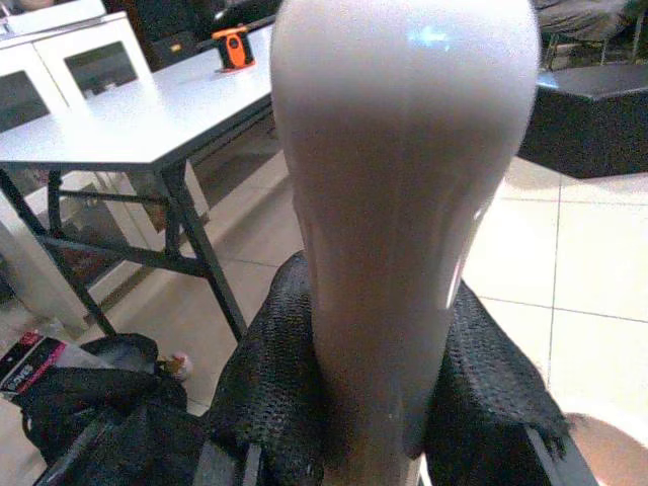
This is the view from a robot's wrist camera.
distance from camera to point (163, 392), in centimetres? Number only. 92.4
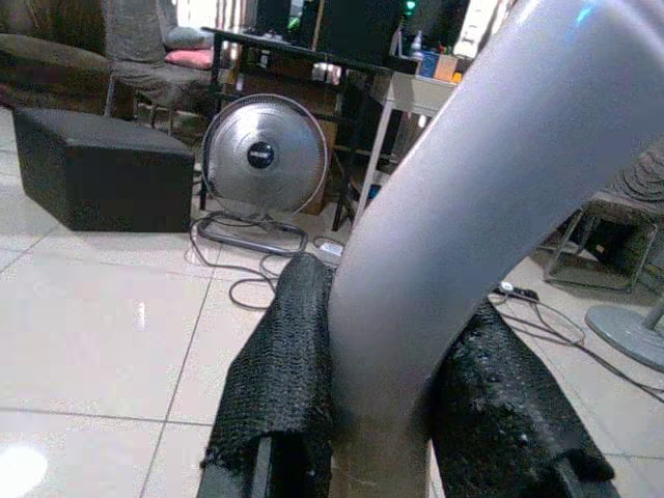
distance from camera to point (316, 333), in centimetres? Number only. 6.7
